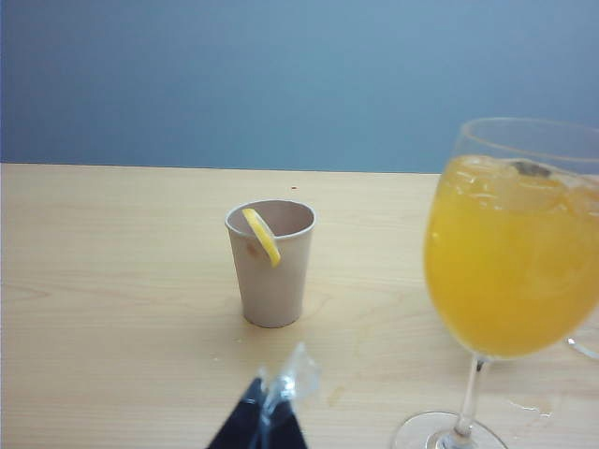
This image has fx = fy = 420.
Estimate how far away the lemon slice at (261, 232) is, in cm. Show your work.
Physical size ≈ 4.4 cm
Endpoints: (249, 209), (279, 263)
Size in the image = √((279 − 249)² + (263 − 209)²) = 62 px
Depth = focal length × physical size ÷ size in the image = 420 × 4.4 ÷ 62 = 29.8 cm
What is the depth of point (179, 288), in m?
0.41
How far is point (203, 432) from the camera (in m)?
0.27
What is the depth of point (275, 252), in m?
0.29
